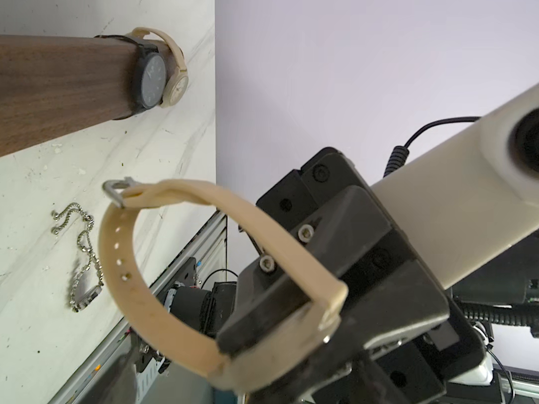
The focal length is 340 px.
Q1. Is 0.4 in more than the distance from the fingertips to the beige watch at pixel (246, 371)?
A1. no

